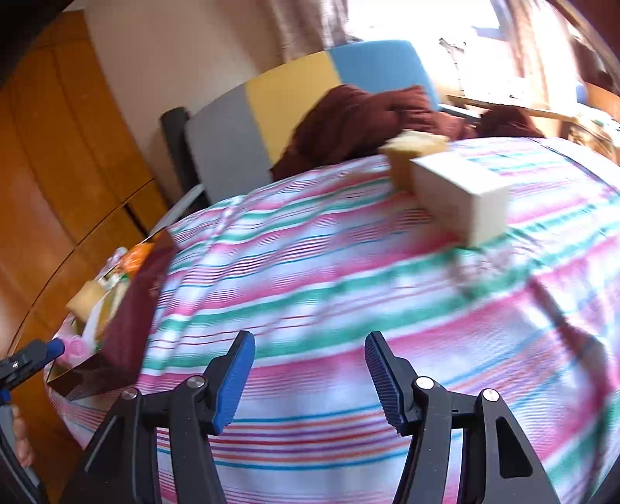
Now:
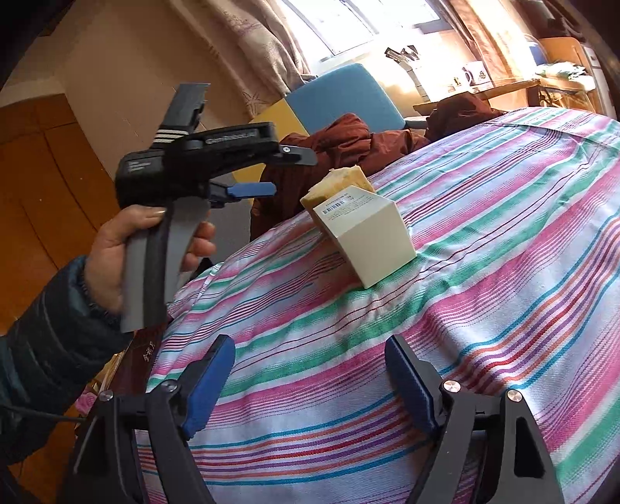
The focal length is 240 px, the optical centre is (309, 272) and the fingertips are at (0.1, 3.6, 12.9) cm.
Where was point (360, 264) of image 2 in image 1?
[477, 225]
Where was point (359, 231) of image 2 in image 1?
[489, 196]
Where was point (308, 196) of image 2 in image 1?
[395, 147]
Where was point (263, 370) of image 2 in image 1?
[380, 316]
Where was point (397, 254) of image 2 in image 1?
[497, 226]
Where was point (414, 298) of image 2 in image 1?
[517, 267]
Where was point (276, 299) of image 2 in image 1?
[354, 241]
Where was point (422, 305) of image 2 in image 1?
[525, 274]
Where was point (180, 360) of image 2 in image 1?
[213, 299]
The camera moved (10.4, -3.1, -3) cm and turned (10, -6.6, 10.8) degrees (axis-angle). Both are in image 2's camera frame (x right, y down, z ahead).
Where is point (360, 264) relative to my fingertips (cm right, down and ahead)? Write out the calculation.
Match in image 1: (477, 225)
Lens distortion: too large to triangulate
Estimated depth ≈ 17.0 cm
Right of the camera = (x - centre x) · depth / focal length = (360 - 309) · 17.0 / 240 = 3.6 cm
Down from the camera = (y - centre y) · depth / focal length = (264 - 272) · 17.0 / 240 = -0.6 cm
From the fingertips = (right, down, depth) - fingertips = (3.6, -0.6, 17.0) - (0.1, 3.6, 12.9) = (3.5, -4.2, 4.1) cm
Is that point where the fingertips would close? no
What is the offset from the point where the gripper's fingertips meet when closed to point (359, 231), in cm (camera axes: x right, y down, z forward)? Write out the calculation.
Match in image 1: (489, 196)
Lens distortion: too large to triangulate
Estimated depth ≈ 15.9 cm
Right of the camera = (x - centre x) · depth / focal length = (359 - 309) · 15.9 / 240 = 3.3 cm
Down from the camera = (y - centre y) · depth / focal length = (231 - 272) · 15.9 / 240 = -2.7 cm
From the fingertips = (right, down, depth) - fingertips = (3.3, -2.7, 15.9) - (0.1, 3.6, 12.9) = (3.2, -6.3, 3.0) cm
Is that point where the fingertips would close? no
